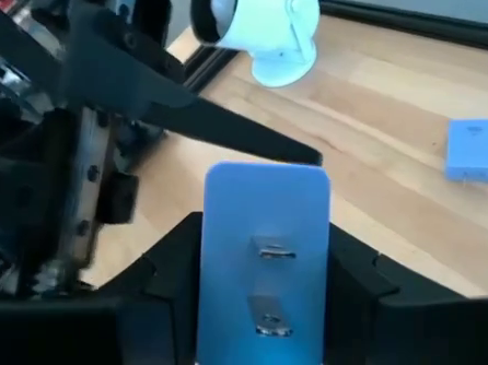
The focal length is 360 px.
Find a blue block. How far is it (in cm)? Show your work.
Position in the image: (477, 139)
Endpoints: (476, 119), (476, 180)
Size in the image = 180 - 119 = 61 px
Physical size ≈ 6.1 cm
Depth = focal length × physical size / size in the image = 360 × 6.1 / 61 = 36.0 cm
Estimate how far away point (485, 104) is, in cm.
37.6
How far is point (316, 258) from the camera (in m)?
0.078
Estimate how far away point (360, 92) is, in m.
0.462
